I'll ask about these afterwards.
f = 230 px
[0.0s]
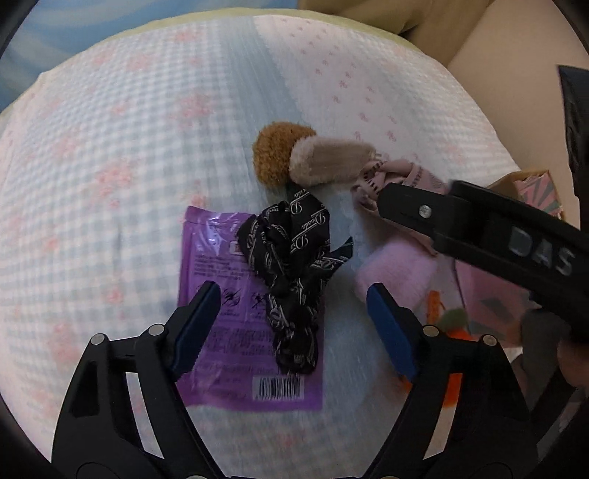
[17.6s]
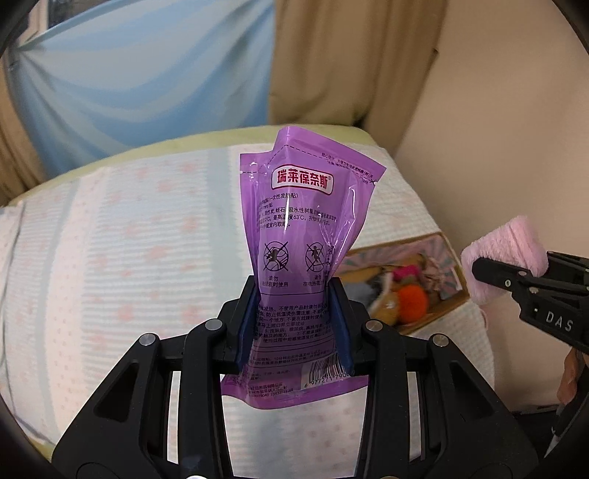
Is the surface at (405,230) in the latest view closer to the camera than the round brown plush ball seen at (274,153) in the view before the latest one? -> nope
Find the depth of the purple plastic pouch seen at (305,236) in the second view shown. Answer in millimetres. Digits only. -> 102
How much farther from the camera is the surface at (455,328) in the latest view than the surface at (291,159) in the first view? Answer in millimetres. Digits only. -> 270
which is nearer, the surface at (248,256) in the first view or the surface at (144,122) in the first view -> surface at (248,256) in the first view
